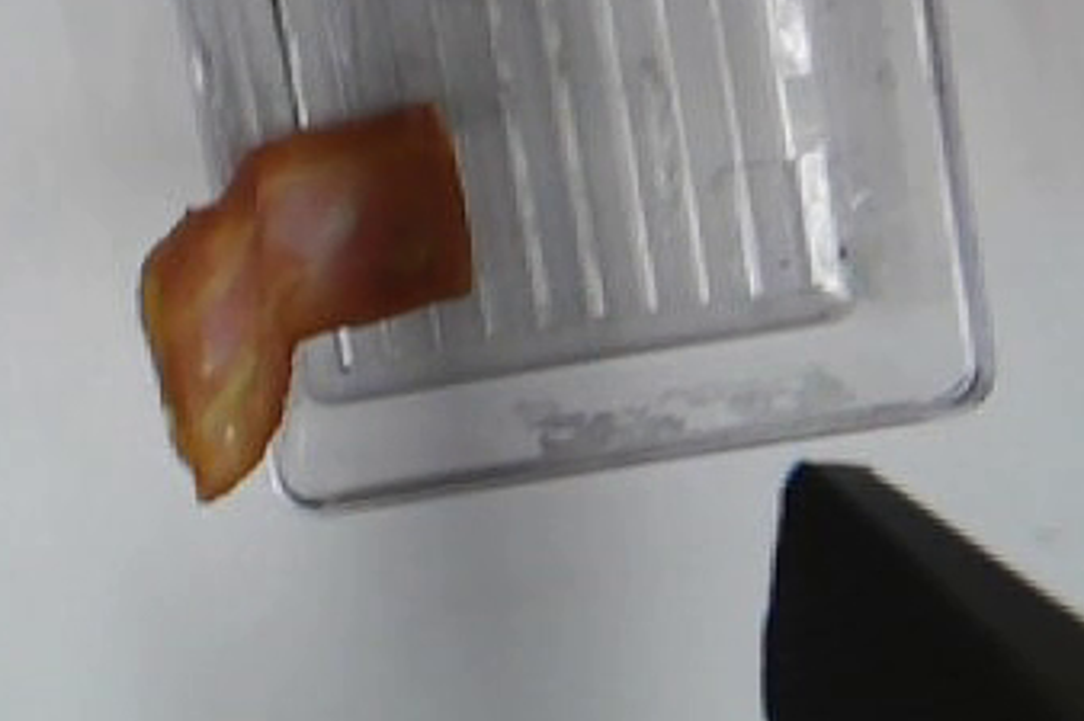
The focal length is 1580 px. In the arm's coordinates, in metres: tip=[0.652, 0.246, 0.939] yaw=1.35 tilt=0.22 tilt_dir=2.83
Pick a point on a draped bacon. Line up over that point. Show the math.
Draped bacon: pixel (303, 257)
Where the gripper would land: (272, 188)
Error right in the picture ~ 0.007 m
Error up in the picture ~ -0.017 m
Picture right, in the arm's axes = (cos(yaw), sin(yaw)) = (cos(1.35), sin(1.35)) = (0.219, 0.976)
Picture up, in the arm's axes = (-sin(yaw), cos(yaw)) = (-0.976, 0.219)
Move = error right * picture right + error up * picture up = 0.007 * (0.219, 0.976) + (-0.017) * (-0.976, 0.219) = (0.018, 0.003) m
New position = tip + move = (0.652, 0.246) + (0.018, 0.003) = (0.670, 0.249) m
Distance to move = sqrt(0.018**2 + 0.003**2) = 0.018 m
Lined up already (within 0.02 m)? 0.018 < 0.02, so yes
